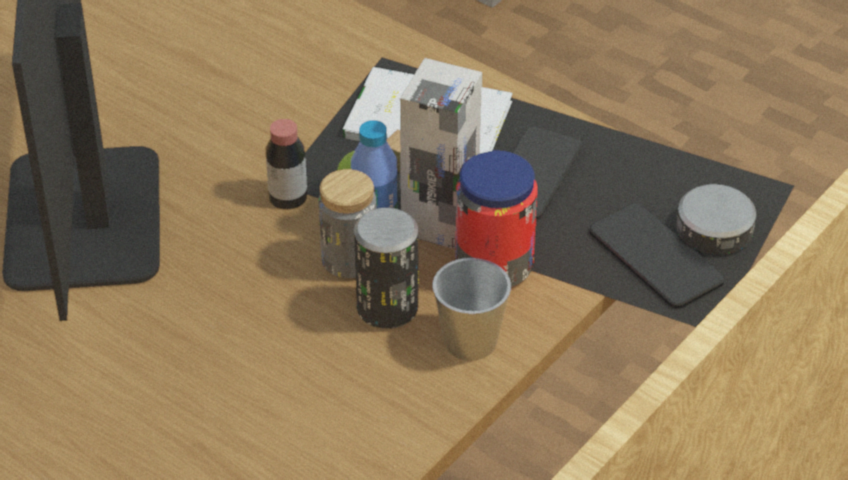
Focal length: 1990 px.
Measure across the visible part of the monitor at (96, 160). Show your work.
Physical span ≈ 16.4 cm
Edges: (15, 160), (158, 160)
Apparent span = 158 - 15 = 143 px
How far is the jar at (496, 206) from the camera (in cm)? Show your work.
Physical span ≈ 11.9 cm
Edges: (495, 263), (497, 151)
Apparent span = sqrt((497 - 495)^2 + (263 - 151)^2) = 112 px
Depth = focal length * physical span / apparent span = 1990 * 11.9 / 112 = 211.4 cm
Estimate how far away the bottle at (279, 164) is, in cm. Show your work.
Physical span ≈ 4.3 cm
Edges: (266, 165), (305, 163)
Apparent span = sqrt((305 - 266)^2 + (165 - 163)^2) = 39 px
Depth = focal length * physical span / apparent span = 1990 * 4.3 / 39 = 219.4 cm
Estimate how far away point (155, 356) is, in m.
2.08
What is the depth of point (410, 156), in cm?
212.8
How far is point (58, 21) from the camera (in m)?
2.04
